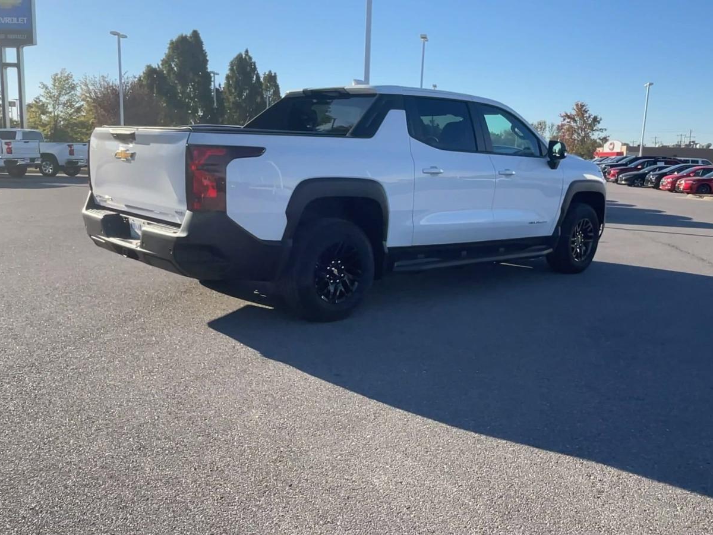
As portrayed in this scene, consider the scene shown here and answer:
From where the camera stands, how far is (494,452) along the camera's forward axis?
3470 mm

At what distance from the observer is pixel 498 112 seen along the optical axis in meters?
7.19

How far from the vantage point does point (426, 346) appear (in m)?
5.17

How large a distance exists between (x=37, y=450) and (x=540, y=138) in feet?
20.2

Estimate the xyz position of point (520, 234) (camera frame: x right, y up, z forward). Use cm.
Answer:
(179, 36, 734)

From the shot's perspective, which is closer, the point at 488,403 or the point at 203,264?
the point at 488,403

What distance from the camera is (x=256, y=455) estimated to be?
332cm

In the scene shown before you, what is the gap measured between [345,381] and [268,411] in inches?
26.9

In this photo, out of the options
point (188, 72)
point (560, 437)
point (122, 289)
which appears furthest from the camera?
point (188, 72)

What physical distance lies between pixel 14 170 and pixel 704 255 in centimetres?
2297

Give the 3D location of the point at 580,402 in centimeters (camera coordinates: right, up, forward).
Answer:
(139, -84, 417)

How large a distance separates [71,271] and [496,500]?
5.88m

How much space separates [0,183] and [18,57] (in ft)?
53.8

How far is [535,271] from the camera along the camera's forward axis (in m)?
8.58

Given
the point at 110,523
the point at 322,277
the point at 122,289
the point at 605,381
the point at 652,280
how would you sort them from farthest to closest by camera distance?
the point at 652,280 → the point at 122,289 → the point at 322,277 → the point at 605,381 → the point at 110,523

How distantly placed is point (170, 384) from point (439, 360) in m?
1.89

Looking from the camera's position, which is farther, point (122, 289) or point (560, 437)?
point (122, 289)

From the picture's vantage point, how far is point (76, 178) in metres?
28.3

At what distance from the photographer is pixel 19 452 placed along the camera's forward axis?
10.6 ft

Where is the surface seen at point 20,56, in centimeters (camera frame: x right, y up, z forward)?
(-1735, 1088, 3452)

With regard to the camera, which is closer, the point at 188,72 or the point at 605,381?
the point at 605,381

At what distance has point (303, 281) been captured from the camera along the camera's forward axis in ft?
17.5

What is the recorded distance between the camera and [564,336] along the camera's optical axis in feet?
18.5
